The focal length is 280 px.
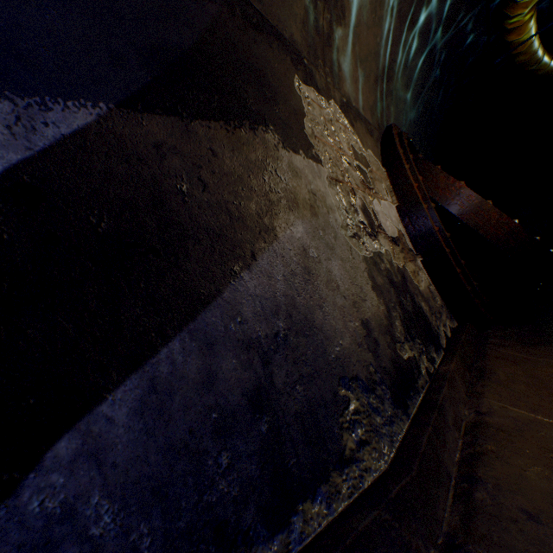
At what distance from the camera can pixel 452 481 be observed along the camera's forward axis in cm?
124

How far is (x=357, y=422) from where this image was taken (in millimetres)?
1109

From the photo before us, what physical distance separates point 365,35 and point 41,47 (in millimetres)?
3206

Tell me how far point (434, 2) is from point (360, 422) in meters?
5.15

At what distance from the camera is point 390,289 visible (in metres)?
1.93

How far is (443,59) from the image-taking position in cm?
459

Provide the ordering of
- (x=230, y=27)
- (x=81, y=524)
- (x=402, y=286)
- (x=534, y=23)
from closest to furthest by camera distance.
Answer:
(x=81, y=524) < (x=230, y=27) < (x=402, y=286) < (x=534, y=23)

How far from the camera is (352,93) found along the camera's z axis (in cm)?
287

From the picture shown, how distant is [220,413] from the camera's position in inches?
34.6

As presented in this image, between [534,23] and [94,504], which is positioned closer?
[94,504]

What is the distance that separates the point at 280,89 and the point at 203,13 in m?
0.53

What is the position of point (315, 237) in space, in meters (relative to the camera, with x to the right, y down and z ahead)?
(0.20, -0.20, 1.39)

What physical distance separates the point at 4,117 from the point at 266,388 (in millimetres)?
1191

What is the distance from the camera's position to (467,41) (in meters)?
4.65

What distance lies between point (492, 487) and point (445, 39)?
18.9 ft

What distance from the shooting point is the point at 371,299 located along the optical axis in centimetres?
162

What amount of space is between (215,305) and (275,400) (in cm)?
40

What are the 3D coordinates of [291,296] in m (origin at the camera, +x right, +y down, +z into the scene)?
(0.06, 0.08, 1.15)

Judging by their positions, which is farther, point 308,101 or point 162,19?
point 308,101

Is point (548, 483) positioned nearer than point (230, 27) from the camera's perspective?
Yes

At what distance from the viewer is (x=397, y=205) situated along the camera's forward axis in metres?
3.00

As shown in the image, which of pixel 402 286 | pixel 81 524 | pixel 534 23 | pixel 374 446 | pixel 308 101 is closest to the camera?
pixel 81 524

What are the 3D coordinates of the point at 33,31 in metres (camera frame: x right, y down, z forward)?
(-0.84, -0.84, 0.95)
